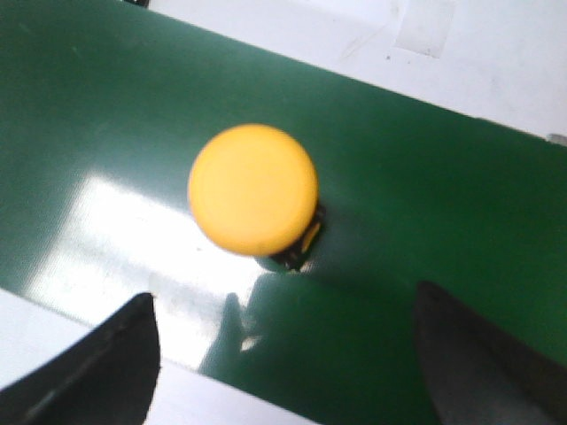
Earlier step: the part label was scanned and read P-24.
Is pixel 344,267 nearer the camera than pixel 538,48 is?

yes

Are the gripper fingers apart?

Yes, there is a gap between the two fingers.

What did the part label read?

P-24

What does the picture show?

A round orange-yellow object with a dark base sits on a shiny dark green strip, with two blurry dark gripper fingers at the bottom edge.

how about pixel 156,256, is it farther than 5in from the camera

yes

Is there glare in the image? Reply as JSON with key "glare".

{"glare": true}

Depth of the yellow button near 253,189 from the viewer? (Unit: inches) Number only.

4.3

Not the pixel distance, the real one: how far is pixel 474,190 from the yellow button near 253,189? (Unit: inches) Number only.

4.9

